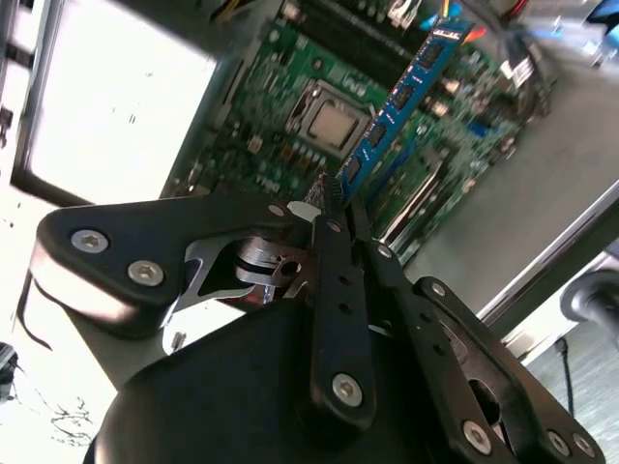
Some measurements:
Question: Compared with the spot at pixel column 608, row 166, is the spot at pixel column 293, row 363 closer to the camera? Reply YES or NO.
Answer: YES.

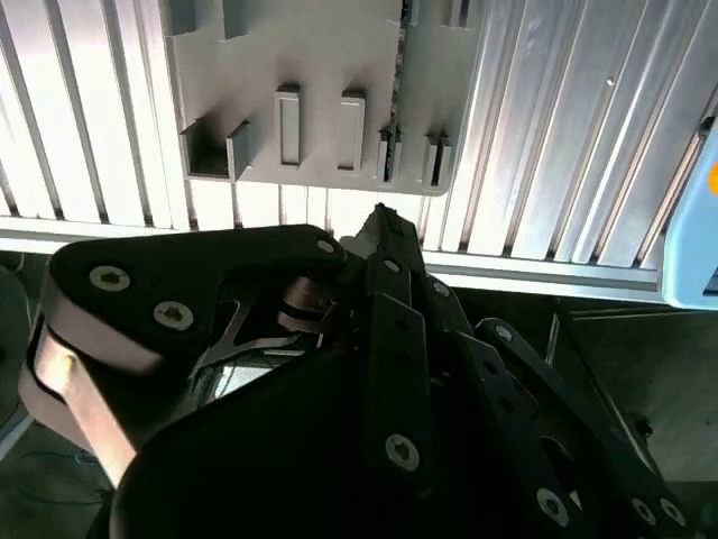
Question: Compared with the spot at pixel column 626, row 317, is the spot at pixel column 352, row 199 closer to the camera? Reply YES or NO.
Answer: YES.

